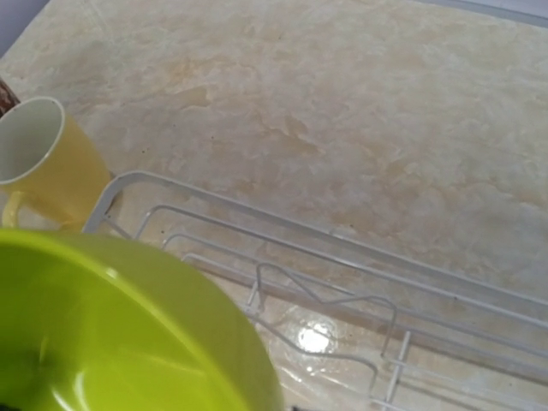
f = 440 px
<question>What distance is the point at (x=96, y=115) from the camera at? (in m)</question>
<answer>0.441 metres</answer>
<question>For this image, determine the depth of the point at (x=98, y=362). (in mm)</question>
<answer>133 millimetres</answer>
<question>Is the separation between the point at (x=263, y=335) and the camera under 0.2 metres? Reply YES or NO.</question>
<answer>NO</answer>
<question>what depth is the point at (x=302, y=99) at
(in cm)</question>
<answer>40.0 centimetres</answer>
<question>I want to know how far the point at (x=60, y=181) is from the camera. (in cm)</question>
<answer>31.0 centimetres</answer>
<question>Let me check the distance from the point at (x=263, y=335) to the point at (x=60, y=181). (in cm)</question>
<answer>18.9 centimetres</answer>
